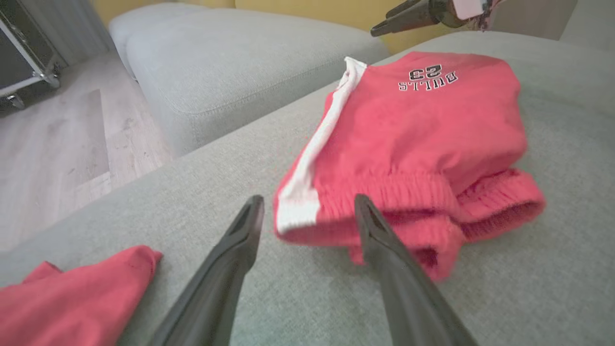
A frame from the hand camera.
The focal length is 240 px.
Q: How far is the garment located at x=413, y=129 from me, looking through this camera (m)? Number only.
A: 0.151
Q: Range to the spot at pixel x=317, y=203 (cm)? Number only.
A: 12.4
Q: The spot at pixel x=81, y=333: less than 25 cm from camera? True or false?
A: true
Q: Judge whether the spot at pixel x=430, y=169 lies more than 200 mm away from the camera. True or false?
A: false
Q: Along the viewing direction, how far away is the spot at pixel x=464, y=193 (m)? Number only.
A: 0.132
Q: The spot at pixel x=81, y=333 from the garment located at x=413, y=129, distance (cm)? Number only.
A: 20.9
